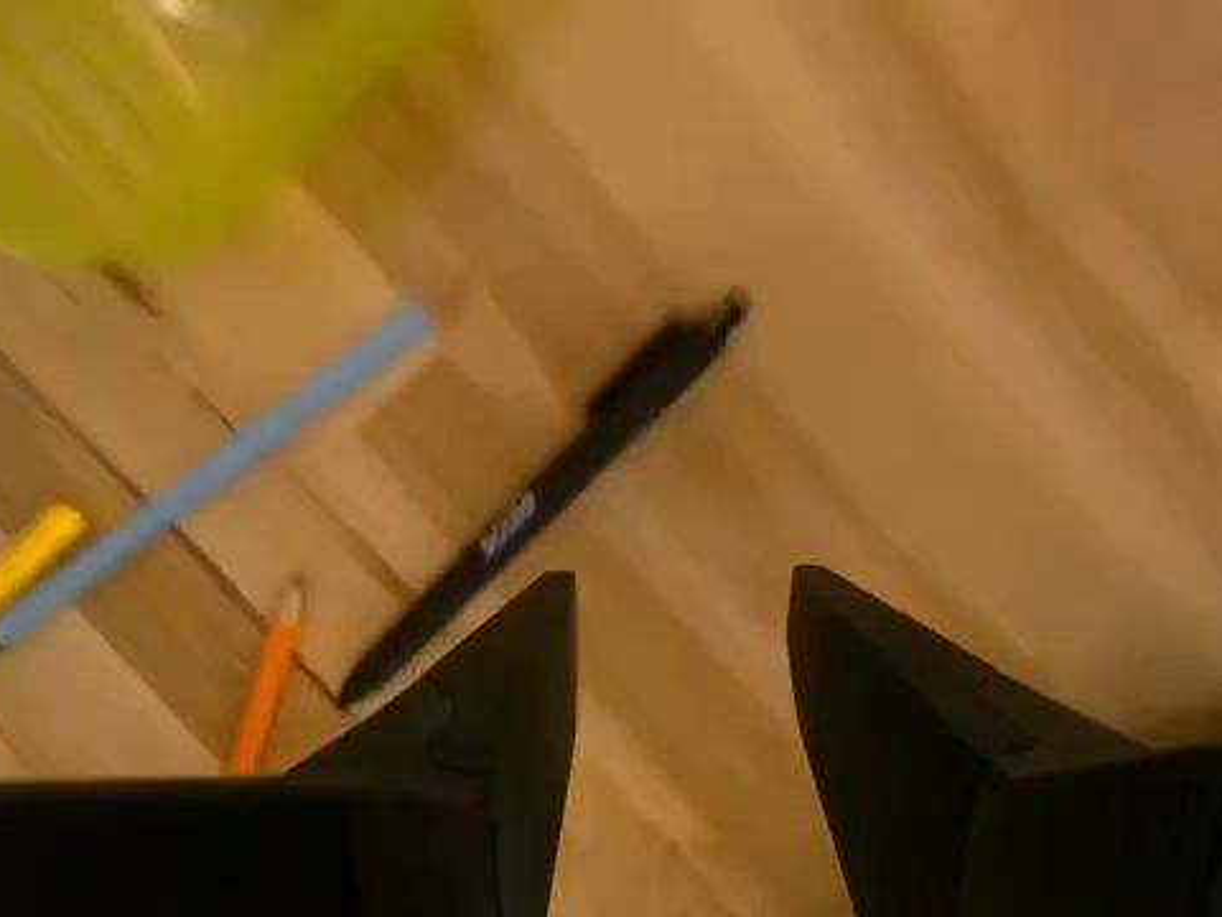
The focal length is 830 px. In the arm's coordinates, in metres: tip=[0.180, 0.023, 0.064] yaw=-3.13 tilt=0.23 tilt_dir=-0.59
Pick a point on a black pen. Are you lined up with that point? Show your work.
Black pen: at (678, 352)
Spot straight below the gripper: (713, 464)
Gap right in the image: about -0.008 m
Gap up in the image: about 0.024 m
Image right, in the arm's axes = (cos(yaw), sin(yaw)) = (cos(-3.13), sin(-3.13)) = (-1.000, -0.012)
Image up, in the arm's axes = (-sin(yaw), cos(yaw)) = (0.012, -1.000)
Move = gap right * image right + gap up * image up = -0.008 * (-1.000, -0.012) + 0.024 * (0.012, -1.000) = (0.008, -0.024) m
New position = tip + move = (0.180, 0.023) + (0.008, -0.024) = (0.188, -0.001) m
Length of the move = sqrt(0.008^2 + (-0.024)^2) = 0.025 m
Lined up (within 0.02 m)? 0.025 >= 0.02, so no
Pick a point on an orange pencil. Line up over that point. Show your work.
Orange pencil: at (283, 635)
Spot straight below the gripper: (713, 464)
Gap right in the image: about -0.107 m
Gap up in the image: about -0.049 m
Image right, in the arm's axes = (cos(yaw), sin(yaw)) = (cos(-3.13), sin(-3.13)) = (-1.000, -0.012)
Image up, in the arm's axes = (-sin(yaw), cos(yaw)) = (0.012, -1.000)
Move = gap right * image right + gap up * image up = -0.107 * (-1.000, -0.012) + (-0.049) * (0.012, -1.000) = (0.106, 0.050) m
New position = tip + move = (0.180, 0.023) + (0.106, 0.050) = (0.286, 0.073) m
Length of the move = sqrt(0.106^2 + 0.050^2) = 0.117 m
Lined up before moving (within 0.02 m)? 0.117 >= 0.02, so no
